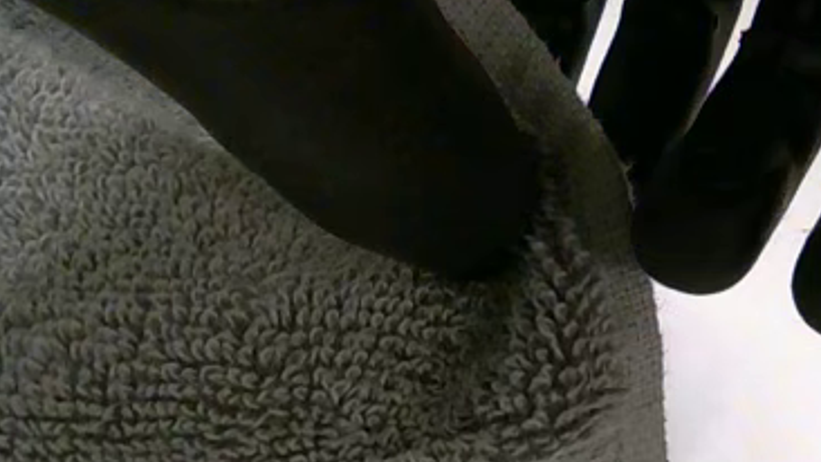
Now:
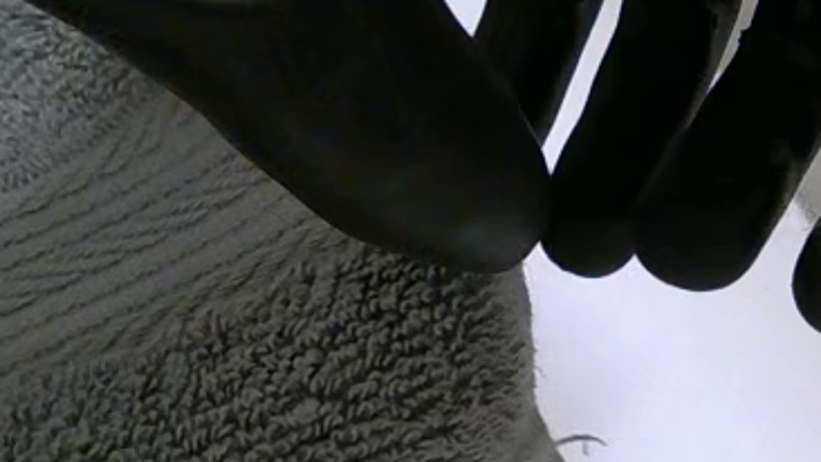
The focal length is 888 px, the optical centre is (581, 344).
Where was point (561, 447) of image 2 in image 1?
hidden
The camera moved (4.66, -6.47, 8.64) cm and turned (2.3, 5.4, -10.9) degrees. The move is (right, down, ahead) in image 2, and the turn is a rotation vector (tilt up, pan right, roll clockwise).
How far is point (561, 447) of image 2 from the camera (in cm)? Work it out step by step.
Same point in image 1: hidden, so can't triangulate
Estimated depth ~ 31.5 cm
